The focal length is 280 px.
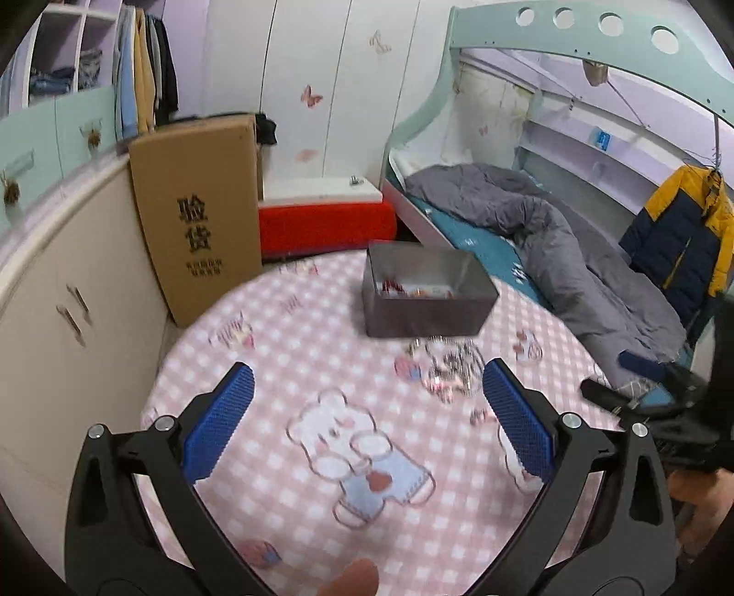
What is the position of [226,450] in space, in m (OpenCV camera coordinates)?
(-0.122, 0.143, 0.187)

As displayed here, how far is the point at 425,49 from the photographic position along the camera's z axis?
1246 millimetres

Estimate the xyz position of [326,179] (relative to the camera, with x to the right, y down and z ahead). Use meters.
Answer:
(-0.256, -0.615, 1.595)

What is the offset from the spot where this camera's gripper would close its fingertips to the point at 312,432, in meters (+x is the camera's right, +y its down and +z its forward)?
(-0.050, 0.096, 0.089)

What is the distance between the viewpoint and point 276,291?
1.144 ft

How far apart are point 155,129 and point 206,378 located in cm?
116.5

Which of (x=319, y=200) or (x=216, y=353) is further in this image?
(x=319, y=200)

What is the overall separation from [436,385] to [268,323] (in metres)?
0.197

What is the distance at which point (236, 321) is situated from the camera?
11.86 inches

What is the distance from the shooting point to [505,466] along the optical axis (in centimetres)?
20.5

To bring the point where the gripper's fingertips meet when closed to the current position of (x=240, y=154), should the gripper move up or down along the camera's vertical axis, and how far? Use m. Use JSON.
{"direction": "up", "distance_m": 0.439}

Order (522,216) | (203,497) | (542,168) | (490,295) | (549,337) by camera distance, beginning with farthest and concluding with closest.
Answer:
1. (542,168)
2. (522,216)
3. (549,337)
4. (490,295)
5. (203,497)

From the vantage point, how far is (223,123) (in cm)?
70.7

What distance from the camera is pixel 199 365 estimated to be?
0.246m

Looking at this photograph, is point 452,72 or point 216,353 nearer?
point 216,353

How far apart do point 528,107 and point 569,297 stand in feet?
6.002

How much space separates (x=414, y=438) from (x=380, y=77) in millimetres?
1718

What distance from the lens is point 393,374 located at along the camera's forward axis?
0.919ft

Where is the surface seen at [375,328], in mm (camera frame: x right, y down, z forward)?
(6, 49, 303)

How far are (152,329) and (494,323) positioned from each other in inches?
44.67

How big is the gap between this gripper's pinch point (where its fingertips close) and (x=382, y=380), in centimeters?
15.7

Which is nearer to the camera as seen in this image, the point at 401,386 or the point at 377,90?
the point at 401,386

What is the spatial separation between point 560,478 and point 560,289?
3.061 feet

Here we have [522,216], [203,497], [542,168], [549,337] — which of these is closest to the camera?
[203,497]

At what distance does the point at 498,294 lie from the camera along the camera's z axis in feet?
0.972

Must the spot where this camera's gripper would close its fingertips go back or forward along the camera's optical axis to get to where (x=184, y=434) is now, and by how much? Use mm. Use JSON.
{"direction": "back", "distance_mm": 70}

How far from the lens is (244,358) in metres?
0.265
